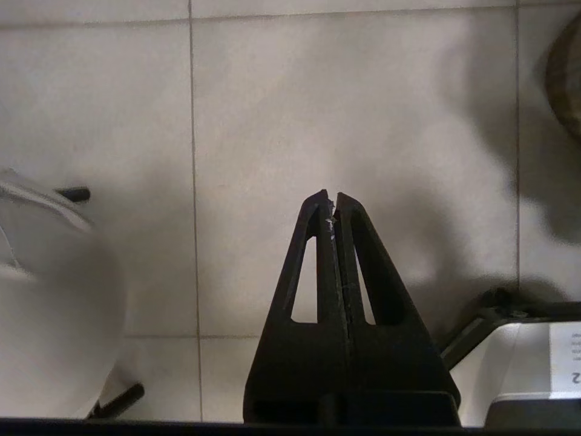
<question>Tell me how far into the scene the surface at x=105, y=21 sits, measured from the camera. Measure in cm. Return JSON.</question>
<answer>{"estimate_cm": 72.4}</answer>
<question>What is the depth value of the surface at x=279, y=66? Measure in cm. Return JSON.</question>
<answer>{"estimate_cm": 71.2}</answer>
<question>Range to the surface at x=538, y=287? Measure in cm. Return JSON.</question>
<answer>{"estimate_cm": 70.1}</answer>
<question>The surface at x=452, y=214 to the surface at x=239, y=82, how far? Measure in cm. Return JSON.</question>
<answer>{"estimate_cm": 45.3}</answer>
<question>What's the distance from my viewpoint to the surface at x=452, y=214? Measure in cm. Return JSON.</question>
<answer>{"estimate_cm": 70.5}</answer>
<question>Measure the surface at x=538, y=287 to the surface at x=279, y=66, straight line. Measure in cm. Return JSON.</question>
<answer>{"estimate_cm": 61.6}</answer>
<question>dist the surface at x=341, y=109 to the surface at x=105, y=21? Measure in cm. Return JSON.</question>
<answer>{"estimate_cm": 46.1}</answer>
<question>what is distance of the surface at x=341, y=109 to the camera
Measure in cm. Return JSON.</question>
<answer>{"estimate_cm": 70.9}</answer>
